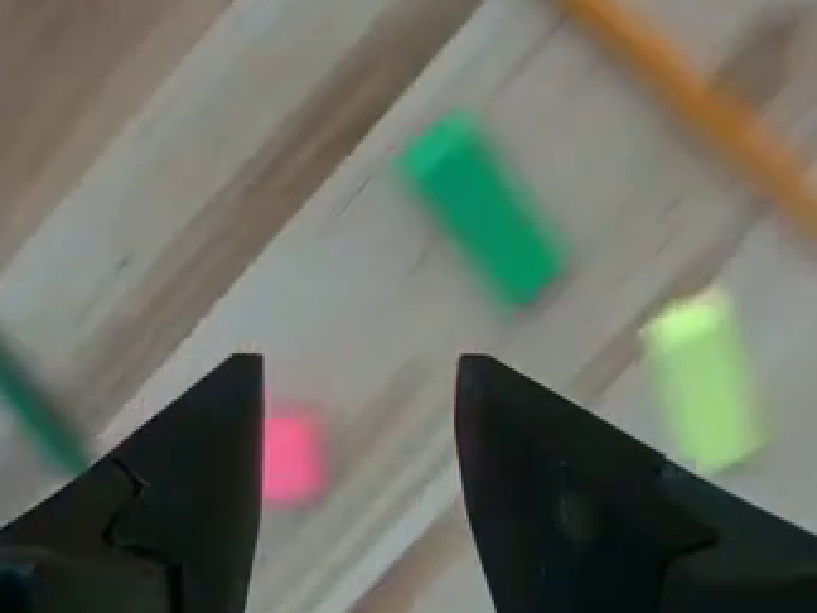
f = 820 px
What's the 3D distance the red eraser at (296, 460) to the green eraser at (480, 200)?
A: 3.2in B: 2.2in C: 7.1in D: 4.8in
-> A
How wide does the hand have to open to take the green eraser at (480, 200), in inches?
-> 0.8in
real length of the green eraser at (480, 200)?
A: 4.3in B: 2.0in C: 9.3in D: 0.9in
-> B
